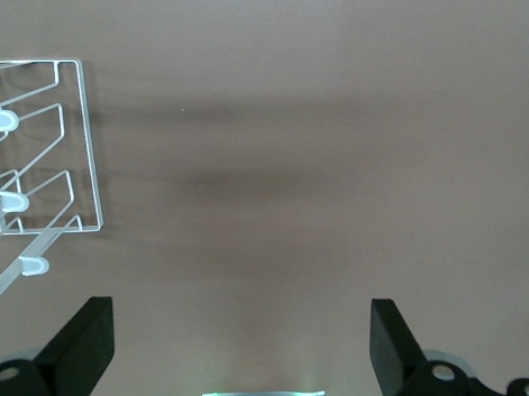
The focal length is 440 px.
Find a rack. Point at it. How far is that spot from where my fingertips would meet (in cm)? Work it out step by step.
Where the fingertips would meet: at (244, 305), depth ≈ 16.4 cm
Rack: at (27, 104), depth ≈ 53.3 cm
Forward = object depth − fingertip depth = 53.3 − 16.4 = 36.9 cm
Right of the fingertips ≈ -29.1 cm
Down from the fingertips ≈ -10.6 cm
Straight-line distance = √(forward² + right² + down²) = √(36.9² + (-29.1)² + (-10.6)²) = 48.2 cm
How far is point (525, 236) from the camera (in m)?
0.617
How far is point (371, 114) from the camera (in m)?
0.556
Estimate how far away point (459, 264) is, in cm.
62.7
